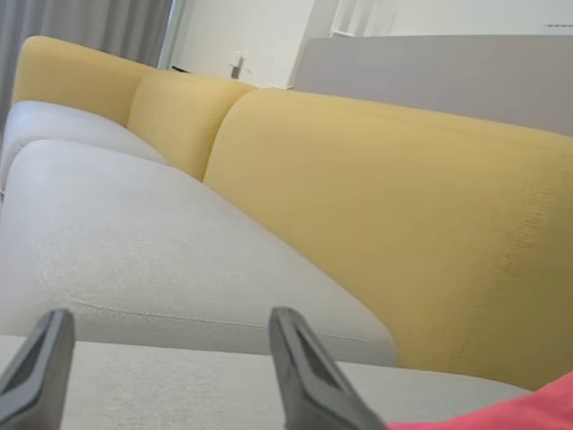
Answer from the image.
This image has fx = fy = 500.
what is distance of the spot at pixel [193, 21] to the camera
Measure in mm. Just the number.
3074
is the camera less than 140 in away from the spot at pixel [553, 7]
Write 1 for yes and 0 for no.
1
